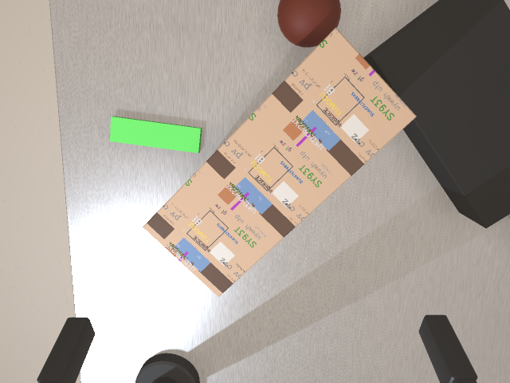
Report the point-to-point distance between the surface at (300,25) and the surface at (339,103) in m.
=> roughly 0.13 metres
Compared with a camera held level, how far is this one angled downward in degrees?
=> roughly 76 deg
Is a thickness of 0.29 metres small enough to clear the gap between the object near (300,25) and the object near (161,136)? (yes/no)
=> no
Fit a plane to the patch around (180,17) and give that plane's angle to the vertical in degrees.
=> roughly 90 deg
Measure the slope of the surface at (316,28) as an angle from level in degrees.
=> roughly 39 deg
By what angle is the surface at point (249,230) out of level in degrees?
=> roughly 0 deg
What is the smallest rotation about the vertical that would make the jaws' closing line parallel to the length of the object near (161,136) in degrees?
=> roughly 8 deg
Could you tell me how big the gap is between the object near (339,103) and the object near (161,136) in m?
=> roughly 0.02 metres
